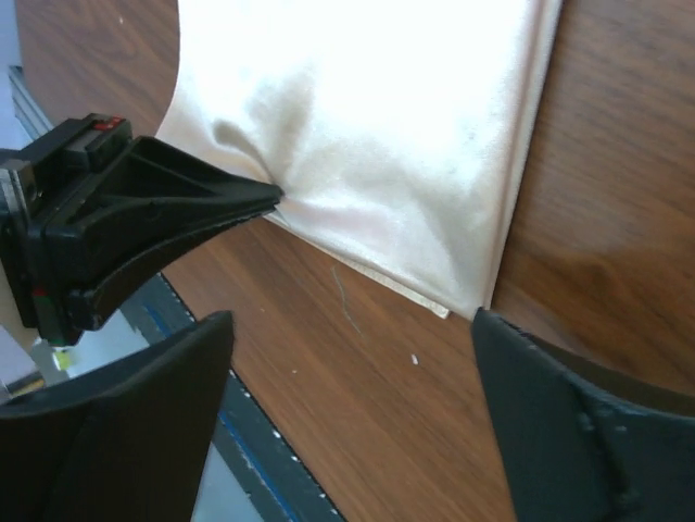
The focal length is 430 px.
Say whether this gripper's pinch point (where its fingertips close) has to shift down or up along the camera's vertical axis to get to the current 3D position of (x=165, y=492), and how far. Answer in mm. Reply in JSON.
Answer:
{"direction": "down", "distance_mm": 34}

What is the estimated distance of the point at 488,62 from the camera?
152 mm

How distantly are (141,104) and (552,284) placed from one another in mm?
352

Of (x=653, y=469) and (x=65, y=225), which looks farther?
(x=65, y=225)

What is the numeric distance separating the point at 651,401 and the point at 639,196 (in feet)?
0.290

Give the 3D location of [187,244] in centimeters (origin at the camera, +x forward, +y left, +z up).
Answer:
(21.4, 8.5, 1.2)

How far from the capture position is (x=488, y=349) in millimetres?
135

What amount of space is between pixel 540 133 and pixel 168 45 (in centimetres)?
27.5

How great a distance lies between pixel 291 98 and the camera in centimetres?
22.3

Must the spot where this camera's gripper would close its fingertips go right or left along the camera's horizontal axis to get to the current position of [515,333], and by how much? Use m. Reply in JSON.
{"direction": "right", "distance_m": 0.045}

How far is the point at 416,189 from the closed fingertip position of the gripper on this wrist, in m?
0.069

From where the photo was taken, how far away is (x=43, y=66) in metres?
0.507

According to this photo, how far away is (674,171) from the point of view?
12.6cm

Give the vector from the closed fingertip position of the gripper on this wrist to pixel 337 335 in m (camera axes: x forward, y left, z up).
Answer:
(0.107, 0.010, -0.023)

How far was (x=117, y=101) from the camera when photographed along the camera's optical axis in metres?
0.388

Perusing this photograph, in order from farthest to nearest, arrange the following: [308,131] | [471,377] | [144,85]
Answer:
[144,85]
[308,131]
[471,377]

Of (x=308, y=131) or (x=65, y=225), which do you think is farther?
(x=308, y=131)

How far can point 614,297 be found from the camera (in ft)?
0.481

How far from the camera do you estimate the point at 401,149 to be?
0.607 feet

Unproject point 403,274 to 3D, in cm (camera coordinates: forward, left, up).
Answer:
(20.4, -2.3, -0.3)

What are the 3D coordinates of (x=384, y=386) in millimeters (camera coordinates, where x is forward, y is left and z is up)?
(239, -16, -66)

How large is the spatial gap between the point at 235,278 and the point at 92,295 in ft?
0.505

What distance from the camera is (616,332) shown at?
0.149m

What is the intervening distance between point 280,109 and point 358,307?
0.378ft

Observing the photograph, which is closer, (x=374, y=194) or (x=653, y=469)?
(x=653, y=469)

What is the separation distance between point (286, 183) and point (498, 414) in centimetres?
17.2

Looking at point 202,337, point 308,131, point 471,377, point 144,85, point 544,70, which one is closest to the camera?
point 202,337
